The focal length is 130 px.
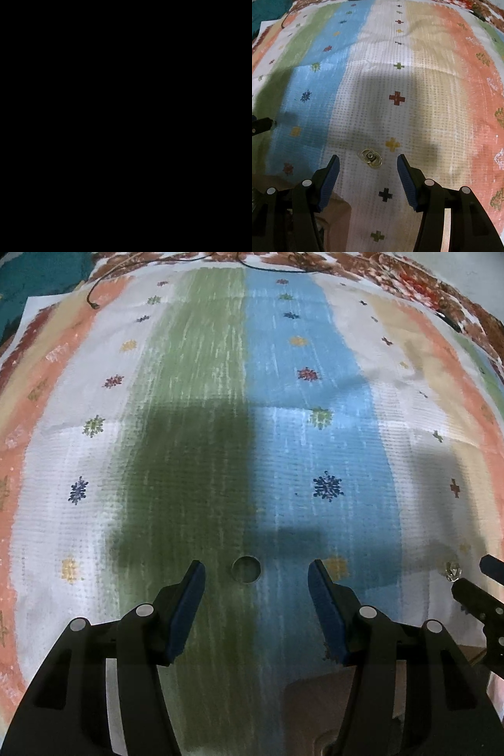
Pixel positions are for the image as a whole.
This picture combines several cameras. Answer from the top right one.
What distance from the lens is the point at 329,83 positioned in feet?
0.597

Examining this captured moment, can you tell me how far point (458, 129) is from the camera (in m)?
0.148

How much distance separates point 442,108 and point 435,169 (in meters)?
0.078

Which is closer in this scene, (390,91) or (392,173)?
(392,173)

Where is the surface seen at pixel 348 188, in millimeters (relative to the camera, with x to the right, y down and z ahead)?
(-35, 73, 137)

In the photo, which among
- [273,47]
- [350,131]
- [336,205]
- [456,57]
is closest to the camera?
[336,205]

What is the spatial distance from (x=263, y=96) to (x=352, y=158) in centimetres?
23.9

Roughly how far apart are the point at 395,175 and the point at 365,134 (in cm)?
5.8

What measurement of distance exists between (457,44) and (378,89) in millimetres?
213

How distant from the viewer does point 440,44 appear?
194 mm

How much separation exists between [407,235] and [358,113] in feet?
0.547

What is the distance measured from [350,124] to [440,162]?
4.71 inches

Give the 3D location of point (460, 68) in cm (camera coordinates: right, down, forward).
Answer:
(14.5, -9.9, 17.5)

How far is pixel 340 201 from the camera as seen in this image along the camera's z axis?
0.133 m

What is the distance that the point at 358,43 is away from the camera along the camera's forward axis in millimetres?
205

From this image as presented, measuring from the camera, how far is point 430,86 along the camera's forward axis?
0.545 ft

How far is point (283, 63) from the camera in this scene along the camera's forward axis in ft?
0.712

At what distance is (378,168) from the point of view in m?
0.140

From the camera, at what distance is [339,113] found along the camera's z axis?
0.165 metres

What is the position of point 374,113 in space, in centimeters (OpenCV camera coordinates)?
(-0.4, -1.5, 16.0)

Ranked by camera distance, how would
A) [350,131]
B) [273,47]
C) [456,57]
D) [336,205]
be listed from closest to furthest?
[336,205], [350,131], [456,57], [273,47]

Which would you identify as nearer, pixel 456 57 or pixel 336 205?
pixel 336 205

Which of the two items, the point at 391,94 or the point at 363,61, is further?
the point at 363,61
